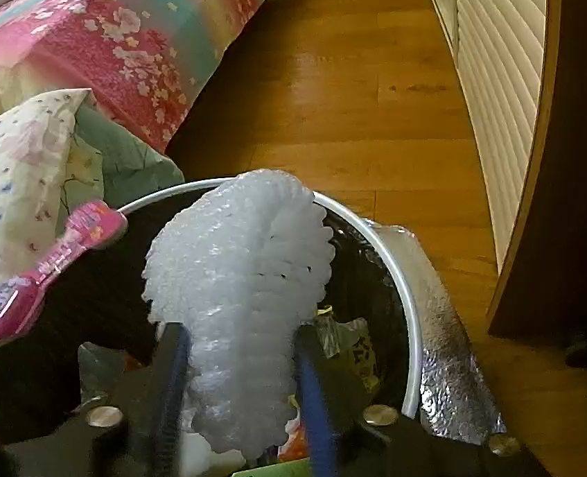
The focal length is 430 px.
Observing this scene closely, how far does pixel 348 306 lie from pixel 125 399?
15.4cm

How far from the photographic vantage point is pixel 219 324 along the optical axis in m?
0.115

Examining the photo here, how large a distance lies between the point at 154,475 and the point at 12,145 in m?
0.330

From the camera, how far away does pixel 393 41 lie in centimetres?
130.8

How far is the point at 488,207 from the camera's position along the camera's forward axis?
789mm

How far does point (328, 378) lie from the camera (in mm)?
97

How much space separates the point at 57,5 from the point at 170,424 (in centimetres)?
91.4

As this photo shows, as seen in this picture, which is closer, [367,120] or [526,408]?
[526,408]

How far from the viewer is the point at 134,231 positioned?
0.754 ft

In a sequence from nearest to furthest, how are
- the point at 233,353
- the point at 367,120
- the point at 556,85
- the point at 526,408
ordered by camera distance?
the point at 233,353
the point at 556,85
the point at 526,408
the point at 367,120

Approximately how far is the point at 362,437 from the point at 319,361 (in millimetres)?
28

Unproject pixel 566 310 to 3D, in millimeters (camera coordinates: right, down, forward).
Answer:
(402, 104, 527)

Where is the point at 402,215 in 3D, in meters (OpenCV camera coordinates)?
(0.215, -0.043, 0.822)

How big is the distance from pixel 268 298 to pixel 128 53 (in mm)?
794

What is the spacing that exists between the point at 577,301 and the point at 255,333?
58.0 centimetres

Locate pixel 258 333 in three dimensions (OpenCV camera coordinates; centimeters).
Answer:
(-0.9, 2.6, 11.7)

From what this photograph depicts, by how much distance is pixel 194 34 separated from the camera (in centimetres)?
97.0

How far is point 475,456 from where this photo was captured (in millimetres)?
73

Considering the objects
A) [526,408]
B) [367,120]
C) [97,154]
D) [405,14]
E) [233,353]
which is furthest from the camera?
[405,14]

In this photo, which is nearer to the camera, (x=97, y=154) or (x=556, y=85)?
(x=556, y=85)

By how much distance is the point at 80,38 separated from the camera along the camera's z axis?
25.48 inches

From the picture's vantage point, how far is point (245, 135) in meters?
1.102

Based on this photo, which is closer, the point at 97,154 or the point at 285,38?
the point at 97,154
